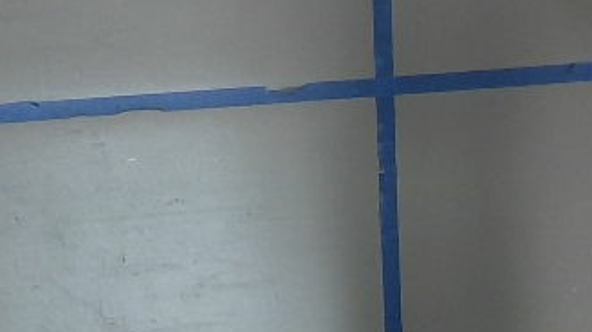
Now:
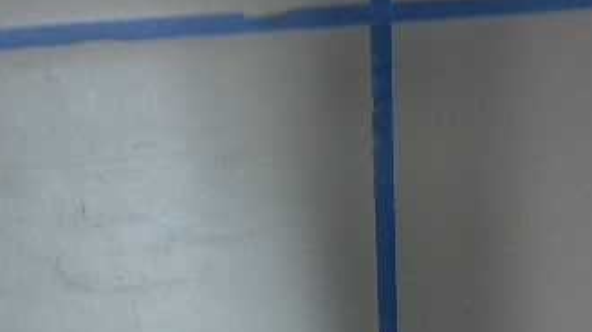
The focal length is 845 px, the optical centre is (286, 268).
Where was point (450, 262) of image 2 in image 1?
[450, 306]
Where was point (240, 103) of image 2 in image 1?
[263, 165]
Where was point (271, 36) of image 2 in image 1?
[290, 108]
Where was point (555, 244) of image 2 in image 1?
[545, 290]
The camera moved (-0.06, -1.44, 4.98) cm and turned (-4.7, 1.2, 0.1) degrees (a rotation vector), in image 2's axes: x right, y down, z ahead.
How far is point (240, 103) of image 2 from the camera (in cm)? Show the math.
Same point in image 1: (263, 165)
Lens distortion: small
Without the rotation = (263, 165) rotated by (4.7, -1.2, -0.1) degrees = (245, 94)
Disparity in y = 94 - 103 = -9 px, too small to triangulate
Estimated depth ≈ 40.7 cm
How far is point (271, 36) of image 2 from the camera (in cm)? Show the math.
Same point in image 1: (290, 108)
Lens distortion: small
Without the rotation = (290, 108) rotated by (4.7, -1.2, -0.1) degrees = (272, 35)
Disparity in x = 272 - 271 = 1 px, too small to triangulate
Estimated depth ≈ 39.8 cm
